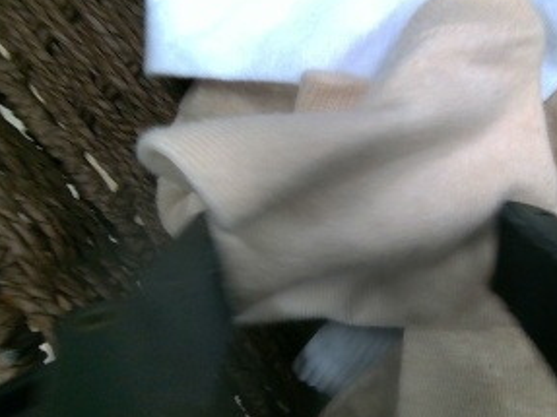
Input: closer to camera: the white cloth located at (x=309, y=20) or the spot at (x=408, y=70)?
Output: The spot at (x=408, y=70).
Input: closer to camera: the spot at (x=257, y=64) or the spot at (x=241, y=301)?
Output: The spot at (x=241, y=301).
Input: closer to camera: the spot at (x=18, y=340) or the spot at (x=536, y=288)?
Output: The spot at (x=536, y=288).
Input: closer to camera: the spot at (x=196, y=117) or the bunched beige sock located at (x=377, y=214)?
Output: The bunched beige sock located at (x=377, y=214).
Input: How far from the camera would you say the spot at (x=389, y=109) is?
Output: Roughly 78 mm.
